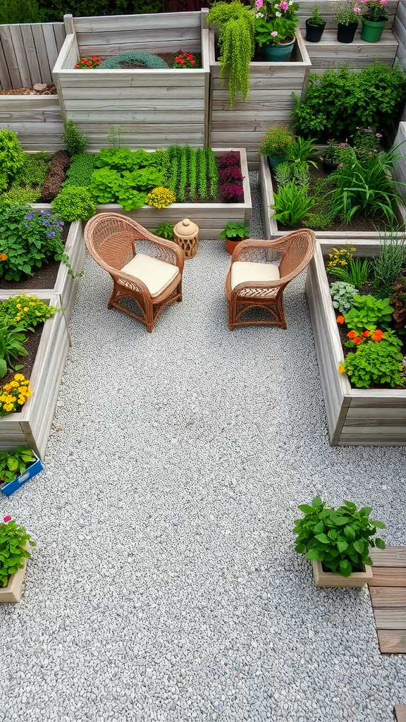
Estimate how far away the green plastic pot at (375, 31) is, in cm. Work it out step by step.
Edge pixels: (361, 24), (386, 24)
Physical span ≈ 27.1 cm
Span in pixels = 386 - 361 = 25 px
Focal length ≈ 540 px
Distance = focal length · physical span / span in pixels = 540 · 27.1 / 25 = 585.4 cm
